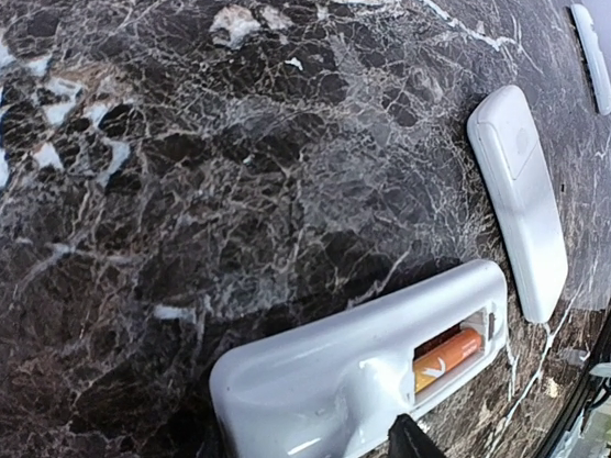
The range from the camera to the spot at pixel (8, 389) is 6.5 centimeters.
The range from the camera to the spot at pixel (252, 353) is 9.0 centimeters.
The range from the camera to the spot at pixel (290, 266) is 10.9 centimeters.
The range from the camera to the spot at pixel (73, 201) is 7.6 centimeters.
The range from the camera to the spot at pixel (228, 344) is 9.8 centimeters.
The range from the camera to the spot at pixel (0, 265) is 6.6 centimeters.
